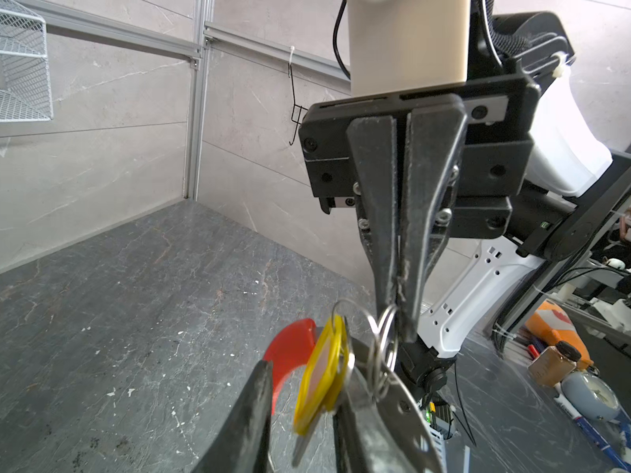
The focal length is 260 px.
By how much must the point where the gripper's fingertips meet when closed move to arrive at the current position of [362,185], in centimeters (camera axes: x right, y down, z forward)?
(2.3, -6.5, 0.5)

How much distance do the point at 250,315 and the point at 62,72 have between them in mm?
567

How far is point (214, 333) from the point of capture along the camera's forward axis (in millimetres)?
511

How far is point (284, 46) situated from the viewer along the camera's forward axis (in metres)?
0.64

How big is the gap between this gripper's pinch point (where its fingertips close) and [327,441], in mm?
419

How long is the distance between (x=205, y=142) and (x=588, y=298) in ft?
5.00

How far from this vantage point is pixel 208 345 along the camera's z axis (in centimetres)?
48.8

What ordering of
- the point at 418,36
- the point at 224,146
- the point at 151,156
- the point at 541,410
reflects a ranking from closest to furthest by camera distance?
the point at 418,36, the point at 541,410, the point at 151,156, the point at 224,146

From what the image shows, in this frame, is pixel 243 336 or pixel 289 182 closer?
pixel 243 336

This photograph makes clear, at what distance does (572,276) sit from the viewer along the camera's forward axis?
624mm

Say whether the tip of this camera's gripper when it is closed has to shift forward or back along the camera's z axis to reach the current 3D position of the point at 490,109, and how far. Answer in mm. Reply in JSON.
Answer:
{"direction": "forward", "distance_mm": 19}

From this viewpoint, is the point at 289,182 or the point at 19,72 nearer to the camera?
the point at 19,72

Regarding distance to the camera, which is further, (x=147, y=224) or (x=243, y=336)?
(x=147, y=224)

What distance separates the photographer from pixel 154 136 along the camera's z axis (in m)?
0.70

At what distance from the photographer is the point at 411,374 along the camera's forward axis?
450 mm

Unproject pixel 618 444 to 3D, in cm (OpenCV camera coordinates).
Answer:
(60.8, 39.1, 58.6)

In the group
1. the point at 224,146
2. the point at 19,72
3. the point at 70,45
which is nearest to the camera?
the point at 19,72

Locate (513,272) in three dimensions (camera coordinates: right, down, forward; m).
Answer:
(0.265, 0.044, 0.372)

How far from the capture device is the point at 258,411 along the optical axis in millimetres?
73

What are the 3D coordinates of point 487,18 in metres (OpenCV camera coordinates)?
(0.111, -0.133, 0.172)

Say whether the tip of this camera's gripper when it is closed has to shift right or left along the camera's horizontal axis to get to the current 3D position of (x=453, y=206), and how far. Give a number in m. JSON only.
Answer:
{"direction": "right", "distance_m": 0.069}

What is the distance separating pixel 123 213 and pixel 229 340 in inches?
18.39

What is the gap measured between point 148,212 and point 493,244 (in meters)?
0.82

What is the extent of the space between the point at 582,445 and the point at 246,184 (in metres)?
0.97

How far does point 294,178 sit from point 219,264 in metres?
0.32

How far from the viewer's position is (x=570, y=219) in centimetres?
33.2

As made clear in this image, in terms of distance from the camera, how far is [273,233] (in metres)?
0.89
